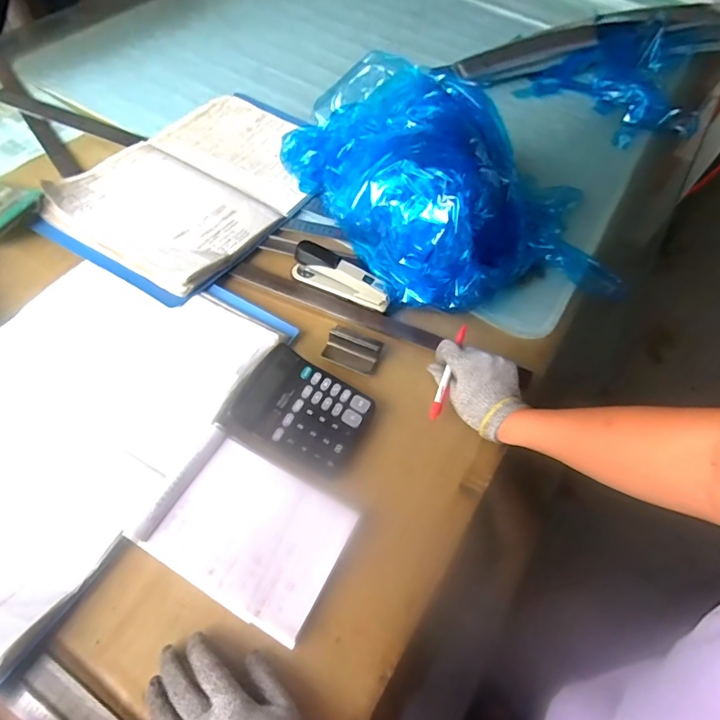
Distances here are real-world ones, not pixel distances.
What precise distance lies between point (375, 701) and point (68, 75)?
1227 mm

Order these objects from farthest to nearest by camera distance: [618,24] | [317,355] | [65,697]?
[618,24], [317,355], [65,697]

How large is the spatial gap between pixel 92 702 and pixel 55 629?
0.249 feet

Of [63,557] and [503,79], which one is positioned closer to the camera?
[63,557]

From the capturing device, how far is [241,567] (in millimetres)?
447

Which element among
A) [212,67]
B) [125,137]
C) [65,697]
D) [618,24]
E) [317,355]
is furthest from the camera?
[618,24]

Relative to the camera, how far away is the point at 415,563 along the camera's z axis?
1.610 ft

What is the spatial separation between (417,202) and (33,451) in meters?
0.54

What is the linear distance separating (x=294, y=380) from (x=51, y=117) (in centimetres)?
77.5

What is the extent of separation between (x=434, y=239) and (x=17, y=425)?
55.0cm

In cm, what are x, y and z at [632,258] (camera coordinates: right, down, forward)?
(120.1, -44.6, 207.9)

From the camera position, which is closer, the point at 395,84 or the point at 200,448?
the point at 200,448

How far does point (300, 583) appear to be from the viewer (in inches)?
18.03

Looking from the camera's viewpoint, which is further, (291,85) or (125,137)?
(291,85)

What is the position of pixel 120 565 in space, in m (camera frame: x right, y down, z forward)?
(-0.254, 0.219, 0.476)

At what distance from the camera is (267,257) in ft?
2.33

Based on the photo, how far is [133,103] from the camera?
3.040ft

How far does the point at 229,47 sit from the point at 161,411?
0.94 metres

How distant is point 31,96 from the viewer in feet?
3.03

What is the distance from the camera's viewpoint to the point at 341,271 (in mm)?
639

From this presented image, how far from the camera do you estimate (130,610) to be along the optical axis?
445mm

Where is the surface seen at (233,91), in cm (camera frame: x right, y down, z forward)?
(-26.7, -56.7, 98.2)

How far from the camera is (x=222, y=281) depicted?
67.5 centimetres
